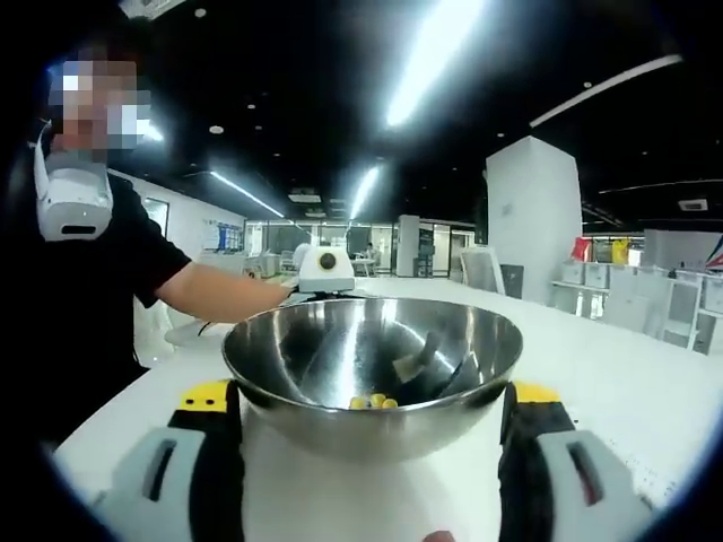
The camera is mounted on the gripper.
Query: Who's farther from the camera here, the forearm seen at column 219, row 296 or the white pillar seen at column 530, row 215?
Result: the white pillar
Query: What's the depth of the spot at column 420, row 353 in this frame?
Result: 0.7 feet
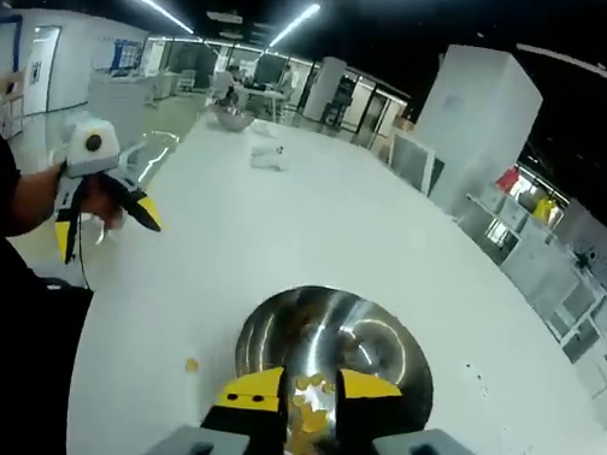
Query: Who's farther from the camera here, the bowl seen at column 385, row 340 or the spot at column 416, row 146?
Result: the spot at column 416, row 146
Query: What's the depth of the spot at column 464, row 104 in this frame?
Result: 7.7 feet
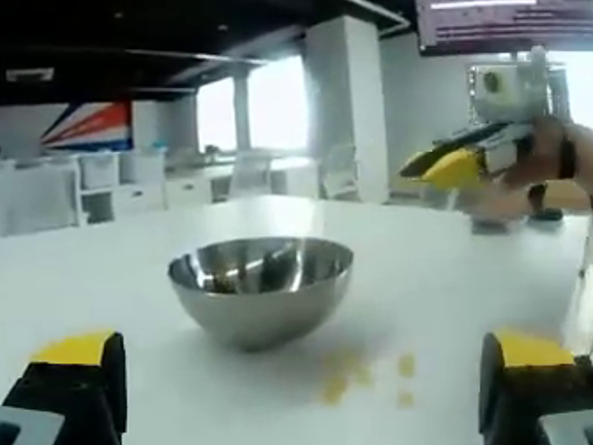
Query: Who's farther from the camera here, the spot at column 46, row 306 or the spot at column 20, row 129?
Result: the spot at column 20, row 129
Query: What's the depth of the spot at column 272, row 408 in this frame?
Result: 0.9 feet
